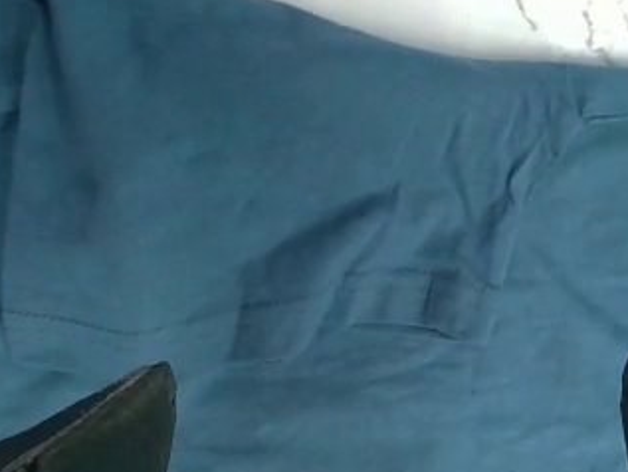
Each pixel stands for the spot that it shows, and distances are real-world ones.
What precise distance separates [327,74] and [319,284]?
0.233ft

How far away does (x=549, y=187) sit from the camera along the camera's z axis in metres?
0.280

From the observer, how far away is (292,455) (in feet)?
0.938

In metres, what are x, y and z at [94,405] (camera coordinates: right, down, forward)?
(-0.033, 0.026, 0.122)

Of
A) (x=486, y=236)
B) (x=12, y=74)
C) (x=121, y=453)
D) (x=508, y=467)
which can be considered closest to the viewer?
(x=121, y=453)

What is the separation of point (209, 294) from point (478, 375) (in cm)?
10.8

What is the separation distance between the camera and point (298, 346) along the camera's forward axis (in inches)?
10.87

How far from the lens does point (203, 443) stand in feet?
0.912

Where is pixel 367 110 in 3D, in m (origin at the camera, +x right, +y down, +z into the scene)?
(0.018, -0.041, 0.260)

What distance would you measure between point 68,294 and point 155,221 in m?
0.036

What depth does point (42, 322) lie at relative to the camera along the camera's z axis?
0.845ft

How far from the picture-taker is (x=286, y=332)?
0.899 ft

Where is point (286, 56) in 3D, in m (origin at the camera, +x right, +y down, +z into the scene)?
(-0.008, -0.056, 0.251)

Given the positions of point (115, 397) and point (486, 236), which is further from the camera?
point (486, 236)

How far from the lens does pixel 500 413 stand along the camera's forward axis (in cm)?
29.9

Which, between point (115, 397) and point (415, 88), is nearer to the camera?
point (115, 397)

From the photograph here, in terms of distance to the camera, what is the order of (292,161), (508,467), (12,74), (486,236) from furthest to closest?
(508,467)
(486,236)
(292,161)
(12,74)

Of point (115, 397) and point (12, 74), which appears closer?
point (115, 397)

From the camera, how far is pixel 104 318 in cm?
26.1

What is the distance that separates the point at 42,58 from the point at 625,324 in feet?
0.755

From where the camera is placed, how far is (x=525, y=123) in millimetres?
272

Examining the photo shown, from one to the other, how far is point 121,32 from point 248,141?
4.9 centimetres

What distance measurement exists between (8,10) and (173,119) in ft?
0.176
